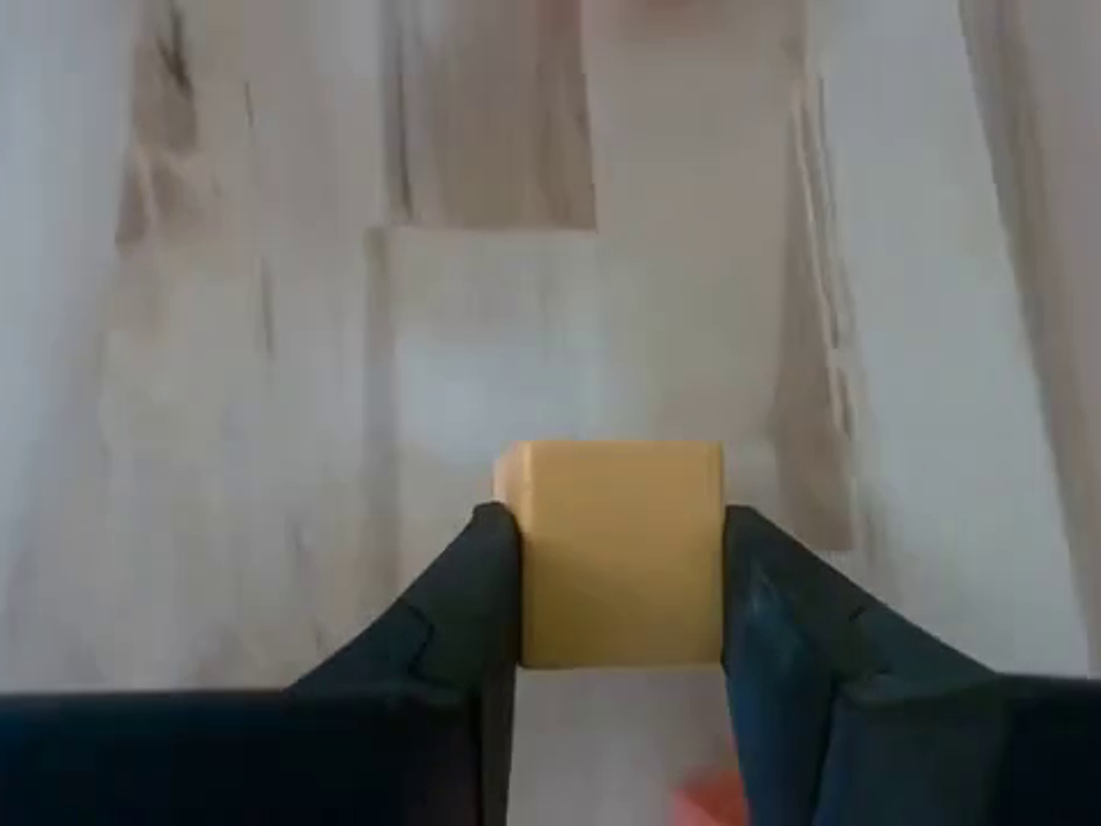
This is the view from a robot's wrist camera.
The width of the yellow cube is 2.5 centimetres.
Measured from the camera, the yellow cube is 9.6 centimetres away.
